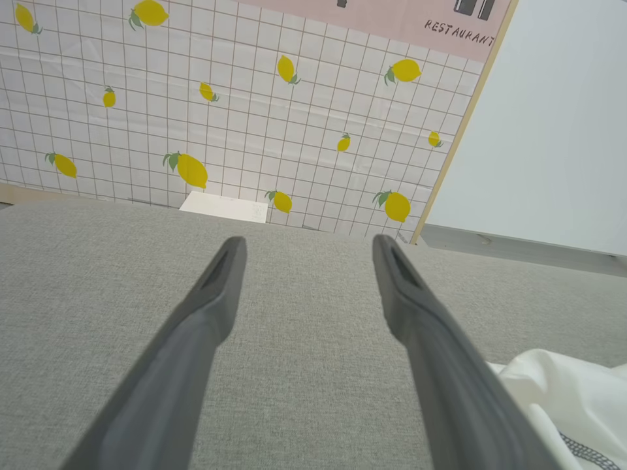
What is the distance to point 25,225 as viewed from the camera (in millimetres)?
319

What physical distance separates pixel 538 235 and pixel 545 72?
0.61m

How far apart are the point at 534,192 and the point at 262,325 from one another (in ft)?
4.06

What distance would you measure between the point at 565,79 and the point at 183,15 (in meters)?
1.08

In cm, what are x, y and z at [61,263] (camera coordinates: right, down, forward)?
(-22.9, 2.6, 27.5)

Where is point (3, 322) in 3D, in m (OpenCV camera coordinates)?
(-0.224, 0.064, 0.214)

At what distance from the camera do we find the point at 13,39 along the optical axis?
0.65 meters

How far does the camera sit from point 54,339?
0.691ft

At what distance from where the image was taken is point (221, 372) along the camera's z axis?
216 millimetres

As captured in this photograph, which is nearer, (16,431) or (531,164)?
(16,431)

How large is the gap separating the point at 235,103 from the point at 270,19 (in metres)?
0.20

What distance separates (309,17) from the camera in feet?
2.25

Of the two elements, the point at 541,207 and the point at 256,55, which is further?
the point at 541,207

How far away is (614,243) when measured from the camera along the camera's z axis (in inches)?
51.45

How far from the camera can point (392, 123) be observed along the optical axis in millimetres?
821

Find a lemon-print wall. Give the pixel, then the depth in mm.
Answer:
(245, 118), 787 mm

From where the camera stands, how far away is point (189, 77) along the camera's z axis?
72.7 cm

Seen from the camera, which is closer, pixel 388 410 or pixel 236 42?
pixel 388 410
